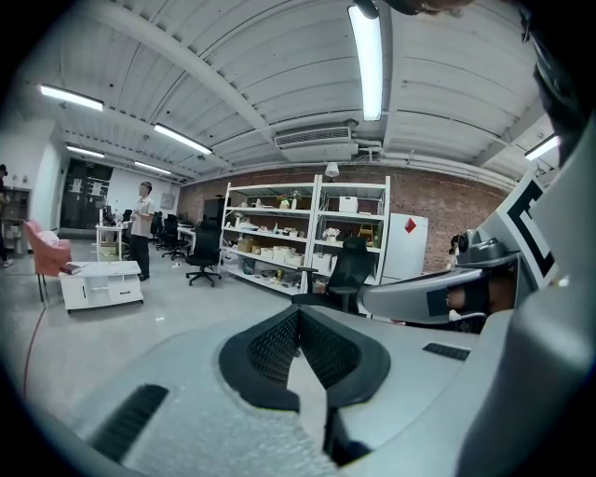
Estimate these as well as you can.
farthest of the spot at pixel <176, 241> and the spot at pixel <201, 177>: the spot at pixel <201, 177>
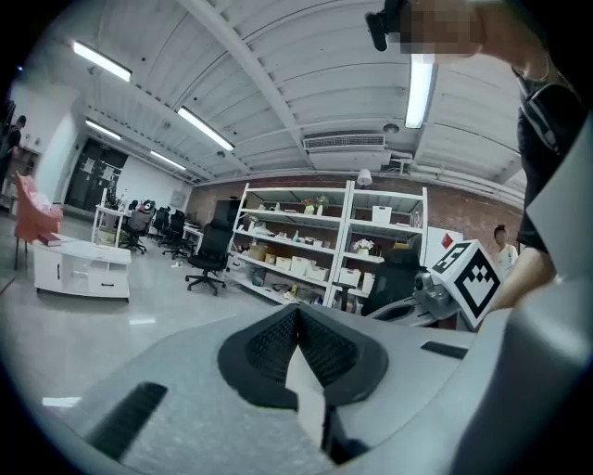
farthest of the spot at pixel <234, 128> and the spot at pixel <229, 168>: the spot at pixel <229, 168>
